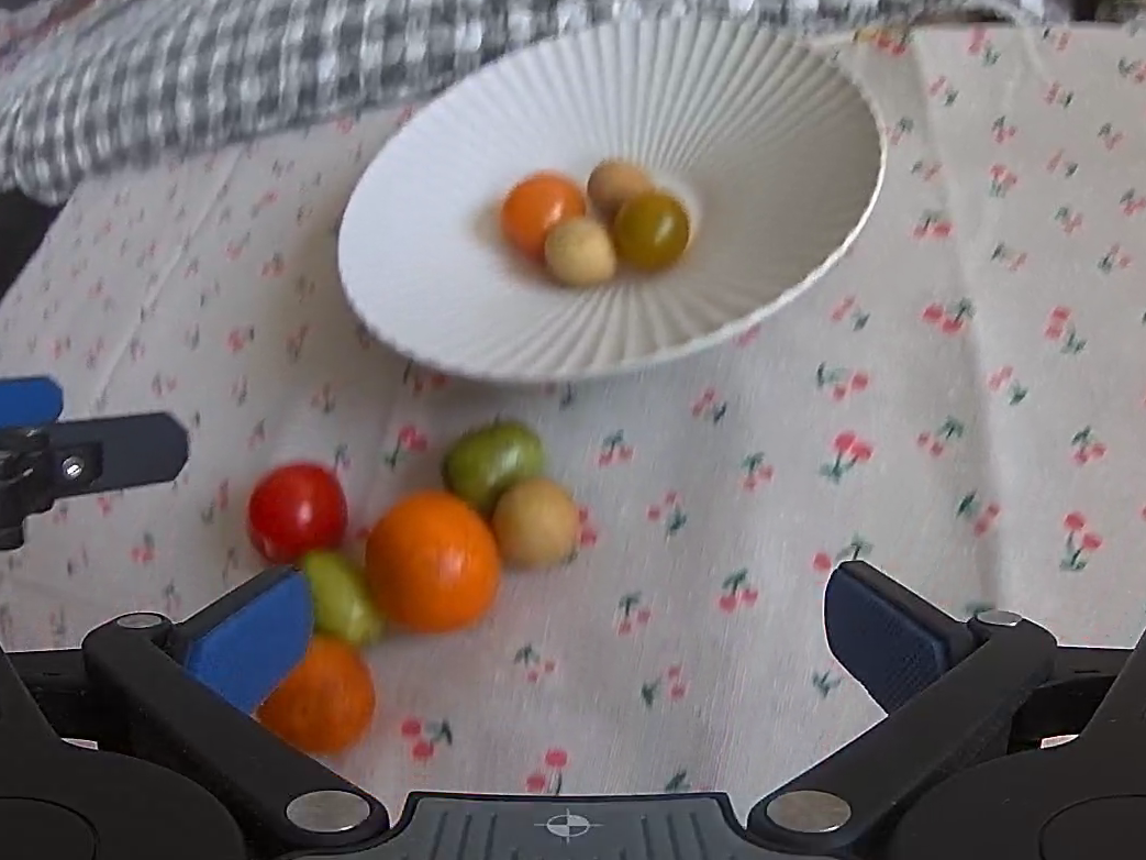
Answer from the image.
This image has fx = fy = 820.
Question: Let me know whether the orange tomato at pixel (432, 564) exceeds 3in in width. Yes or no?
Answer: no

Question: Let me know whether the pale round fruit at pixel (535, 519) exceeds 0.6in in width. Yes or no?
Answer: yes

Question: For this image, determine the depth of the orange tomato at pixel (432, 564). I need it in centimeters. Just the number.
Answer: 22.6

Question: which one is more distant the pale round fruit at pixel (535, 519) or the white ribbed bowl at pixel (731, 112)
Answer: white ribbed bowl

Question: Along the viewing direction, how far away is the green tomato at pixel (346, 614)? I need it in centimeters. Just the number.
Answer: 23.8

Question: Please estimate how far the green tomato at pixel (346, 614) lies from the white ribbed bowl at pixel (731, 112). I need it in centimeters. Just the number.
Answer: 25.0

